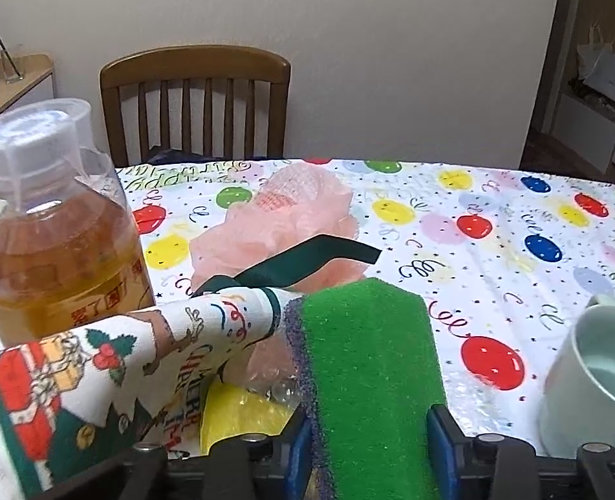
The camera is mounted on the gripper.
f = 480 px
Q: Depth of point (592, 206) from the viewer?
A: About 51.5 centimeters.
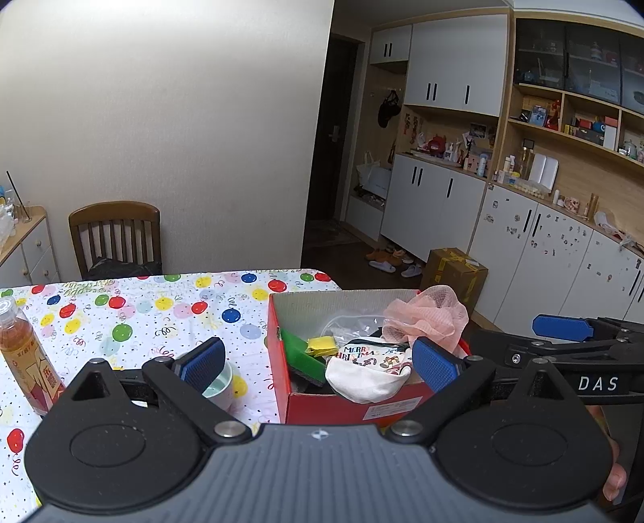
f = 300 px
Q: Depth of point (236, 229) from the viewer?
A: About 140.8 centimeters.
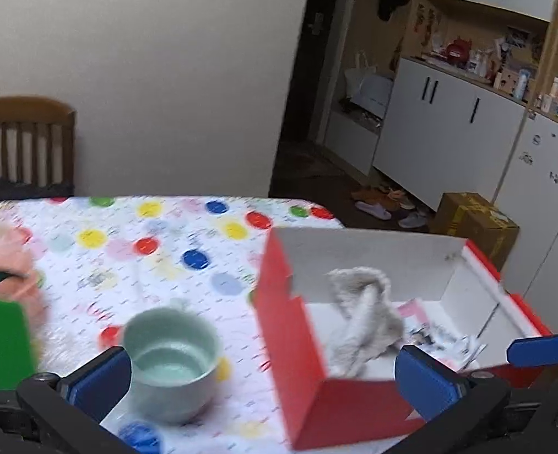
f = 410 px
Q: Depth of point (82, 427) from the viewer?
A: About 6.7 centimeters.
